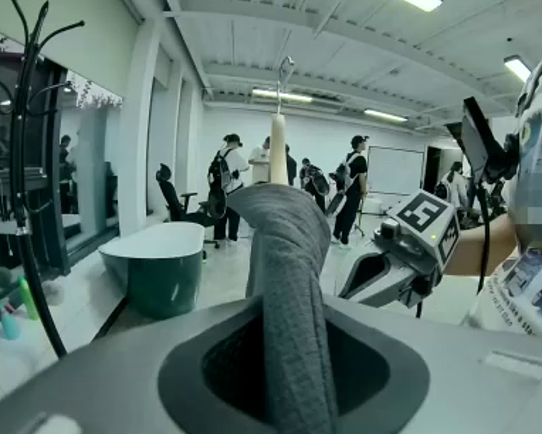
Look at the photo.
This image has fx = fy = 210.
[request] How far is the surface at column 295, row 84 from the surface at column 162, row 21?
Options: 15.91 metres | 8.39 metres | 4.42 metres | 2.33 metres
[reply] 2.33 metres
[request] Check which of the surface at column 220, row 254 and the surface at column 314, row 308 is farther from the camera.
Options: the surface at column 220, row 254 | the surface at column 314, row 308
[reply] the surface at column 220, row 254
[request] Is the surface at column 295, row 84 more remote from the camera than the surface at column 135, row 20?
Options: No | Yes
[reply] Yes
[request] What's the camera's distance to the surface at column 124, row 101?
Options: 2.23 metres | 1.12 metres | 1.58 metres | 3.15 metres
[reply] 1.58 metres
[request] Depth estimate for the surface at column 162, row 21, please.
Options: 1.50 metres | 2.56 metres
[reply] 1.50 metres
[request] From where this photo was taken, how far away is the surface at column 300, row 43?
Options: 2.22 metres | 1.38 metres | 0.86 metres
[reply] 2.22 metres
